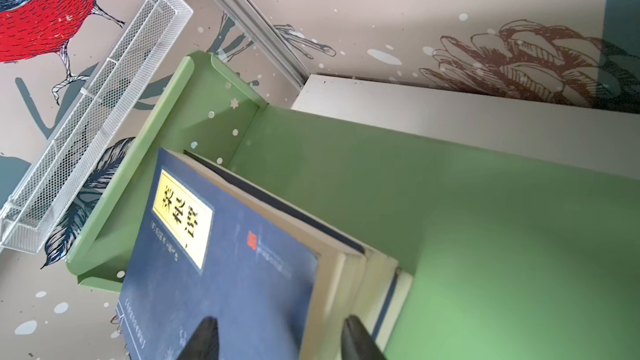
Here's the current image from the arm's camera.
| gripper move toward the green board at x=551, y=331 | 100 mm right, 13 mm down and 8 mm forward |
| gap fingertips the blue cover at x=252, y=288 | 28 mm |
